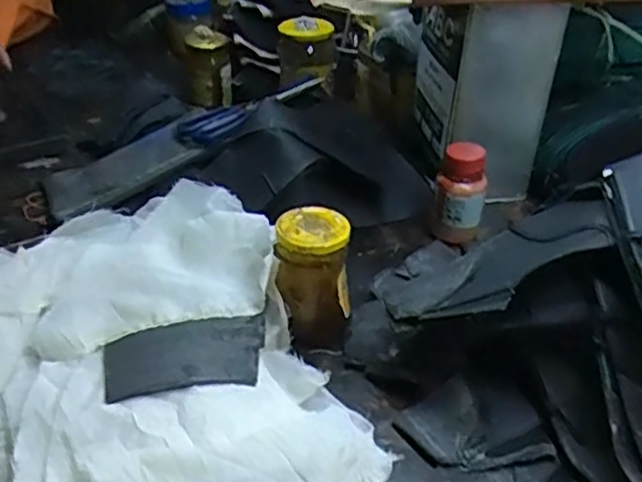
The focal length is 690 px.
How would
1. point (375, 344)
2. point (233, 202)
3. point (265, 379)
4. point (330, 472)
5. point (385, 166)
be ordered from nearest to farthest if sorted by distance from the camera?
point (330, 472) < point (265, 379) < point (375, 344) < point (233, 202) < point (385, 166)

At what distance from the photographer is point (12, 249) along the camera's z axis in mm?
683

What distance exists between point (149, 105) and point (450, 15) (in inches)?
16.43

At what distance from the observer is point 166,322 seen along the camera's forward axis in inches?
20.96

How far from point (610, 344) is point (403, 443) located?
0.520 feet

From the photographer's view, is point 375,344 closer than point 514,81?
Yes

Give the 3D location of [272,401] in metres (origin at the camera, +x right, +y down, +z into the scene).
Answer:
(-0.034, 0.111, 0.471)

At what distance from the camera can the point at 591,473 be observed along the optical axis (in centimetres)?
46.2

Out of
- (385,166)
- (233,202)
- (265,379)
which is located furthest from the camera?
(385,166)

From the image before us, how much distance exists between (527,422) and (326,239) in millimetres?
199

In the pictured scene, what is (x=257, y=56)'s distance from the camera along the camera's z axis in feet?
2.85

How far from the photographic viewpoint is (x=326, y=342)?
0.59 meters

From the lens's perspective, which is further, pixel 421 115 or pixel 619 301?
pixel 421 115

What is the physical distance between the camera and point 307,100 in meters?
0.77

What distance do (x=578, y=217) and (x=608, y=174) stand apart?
0.04 m

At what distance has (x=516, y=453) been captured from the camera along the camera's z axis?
0.48 metres

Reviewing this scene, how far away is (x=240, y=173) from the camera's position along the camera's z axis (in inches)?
27.45

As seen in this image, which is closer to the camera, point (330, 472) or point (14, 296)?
point (330, 472)

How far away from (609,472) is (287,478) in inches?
8.75

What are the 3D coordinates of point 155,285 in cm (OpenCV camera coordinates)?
(-14.2, 3.8, 58.5)

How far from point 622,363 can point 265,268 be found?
25.9cm

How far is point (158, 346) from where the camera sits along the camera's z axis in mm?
506

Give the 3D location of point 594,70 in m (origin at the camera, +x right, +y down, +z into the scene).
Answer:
(0.362, -0.226, 0.906)
